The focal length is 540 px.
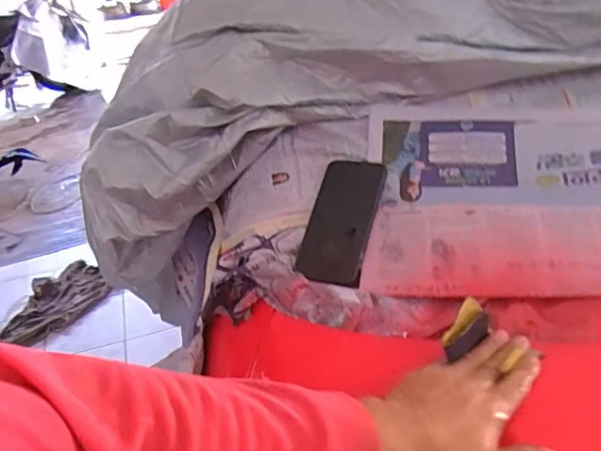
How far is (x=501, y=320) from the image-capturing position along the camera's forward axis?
1.897ft

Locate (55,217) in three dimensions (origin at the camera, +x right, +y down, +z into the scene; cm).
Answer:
(-120.6, -4.0, 266.4)

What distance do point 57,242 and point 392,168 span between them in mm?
2179

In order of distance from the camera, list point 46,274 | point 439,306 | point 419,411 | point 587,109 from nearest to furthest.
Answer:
point 419,411, point 439,306, point 587,109, point 46,274

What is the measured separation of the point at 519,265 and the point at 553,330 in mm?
75

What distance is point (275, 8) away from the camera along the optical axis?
717 mm

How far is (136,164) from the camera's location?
2.547 feet

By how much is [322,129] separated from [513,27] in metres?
0.284

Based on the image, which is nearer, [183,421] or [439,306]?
[183,421]

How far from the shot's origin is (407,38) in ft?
2.189

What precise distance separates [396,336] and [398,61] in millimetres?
344

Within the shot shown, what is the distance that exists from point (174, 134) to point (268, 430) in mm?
461

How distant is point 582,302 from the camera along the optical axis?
1.846ft

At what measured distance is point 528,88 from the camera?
0.721 meters

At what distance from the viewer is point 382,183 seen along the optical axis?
688mm

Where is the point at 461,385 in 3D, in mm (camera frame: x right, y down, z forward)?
(139, 138, 467)

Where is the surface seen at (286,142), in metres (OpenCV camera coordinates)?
(-0.019, -0.114, 0.745)

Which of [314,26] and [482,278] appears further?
[314,26]

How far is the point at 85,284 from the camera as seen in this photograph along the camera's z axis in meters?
2.243

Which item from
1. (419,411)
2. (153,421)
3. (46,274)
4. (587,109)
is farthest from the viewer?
(46,274)

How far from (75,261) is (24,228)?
0.488m
